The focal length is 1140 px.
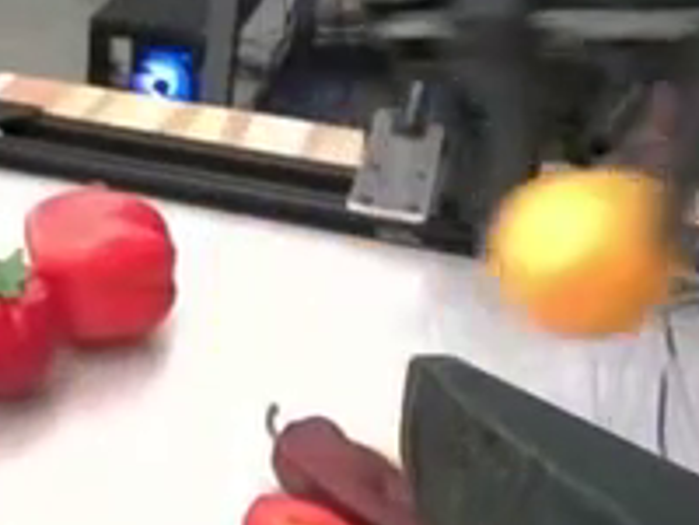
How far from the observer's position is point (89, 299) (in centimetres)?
56.2

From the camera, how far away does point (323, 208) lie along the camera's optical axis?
0.758m

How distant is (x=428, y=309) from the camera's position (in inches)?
27.20

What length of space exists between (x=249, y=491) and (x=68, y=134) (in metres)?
0.387

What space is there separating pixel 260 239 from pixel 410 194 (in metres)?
0.103

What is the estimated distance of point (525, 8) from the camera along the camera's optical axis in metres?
0.413

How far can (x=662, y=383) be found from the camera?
2.101ft

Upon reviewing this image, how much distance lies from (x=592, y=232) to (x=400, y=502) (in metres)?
0.167

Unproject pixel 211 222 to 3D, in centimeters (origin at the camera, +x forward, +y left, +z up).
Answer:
(74.5, 9.2, 2.6)

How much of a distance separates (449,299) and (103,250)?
0.227 meters

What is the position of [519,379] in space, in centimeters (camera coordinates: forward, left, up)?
(64.2, -8.4, -6.1)

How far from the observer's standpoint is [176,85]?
7.558 ft

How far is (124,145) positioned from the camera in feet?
2.652

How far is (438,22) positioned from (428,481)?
13.43 inches

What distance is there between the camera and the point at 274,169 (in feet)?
2.639

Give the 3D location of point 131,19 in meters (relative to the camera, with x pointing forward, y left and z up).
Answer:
(2.295, 0.449, 0.502)

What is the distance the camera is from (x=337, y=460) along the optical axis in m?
0.499
